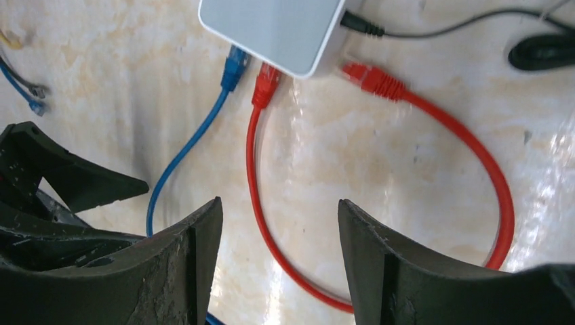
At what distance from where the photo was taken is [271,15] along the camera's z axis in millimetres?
177

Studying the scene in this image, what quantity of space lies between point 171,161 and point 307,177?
15.0 cm

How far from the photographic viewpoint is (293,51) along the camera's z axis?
0.173 metres

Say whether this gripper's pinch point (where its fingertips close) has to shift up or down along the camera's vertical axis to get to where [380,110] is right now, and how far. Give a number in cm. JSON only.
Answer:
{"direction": "up", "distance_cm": 5.3}

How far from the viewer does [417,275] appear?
0.062 m

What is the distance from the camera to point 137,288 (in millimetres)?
63

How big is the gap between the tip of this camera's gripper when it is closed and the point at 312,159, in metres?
0.066

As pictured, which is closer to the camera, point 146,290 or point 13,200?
point 146,290

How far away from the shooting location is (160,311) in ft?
0.245

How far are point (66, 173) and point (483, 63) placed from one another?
342 millimetres

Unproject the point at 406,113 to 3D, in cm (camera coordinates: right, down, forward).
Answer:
(6.8, -2.9, 16.7)

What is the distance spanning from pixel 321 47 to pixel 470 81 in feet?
0.260

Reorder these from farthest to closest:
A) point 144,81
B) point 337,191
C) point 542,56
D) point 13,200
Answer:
point 144,81 → point 13,200 → point 337,191 → point 542,56

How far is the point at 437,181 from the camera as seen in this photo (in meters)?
0.166

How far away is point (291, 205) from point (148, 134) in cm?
18.1

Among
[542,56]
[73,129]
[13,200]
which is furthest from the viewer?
[73,129]

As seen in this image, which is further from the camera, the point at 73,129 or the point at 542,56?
the point at 73,129

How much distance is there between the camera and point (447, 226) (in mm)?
168

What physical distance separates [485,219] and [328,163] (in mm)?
95

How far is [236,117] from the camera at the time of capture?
236 mm

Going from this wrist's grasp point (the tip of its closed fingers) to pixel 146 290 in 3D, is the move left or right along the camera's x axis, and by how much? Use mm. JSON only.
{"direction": "left", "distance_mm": 28}

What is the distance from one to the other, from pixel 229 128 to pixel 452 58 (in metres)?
0.165

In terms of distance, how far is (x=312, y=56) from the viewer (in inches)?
6.61

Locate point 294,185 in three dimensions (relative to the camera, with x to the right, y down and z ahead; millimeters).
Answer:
(5, 15, 220)

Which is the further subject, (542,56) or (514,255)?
(514,255)

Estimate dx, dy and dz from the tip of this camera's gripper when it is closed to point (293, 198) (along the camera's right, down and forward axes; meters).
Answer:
(0.008, 0.005, 0.074)

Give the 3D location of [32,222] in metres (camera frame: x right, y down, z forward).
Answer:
(-0.181, 0.041, 0.205)
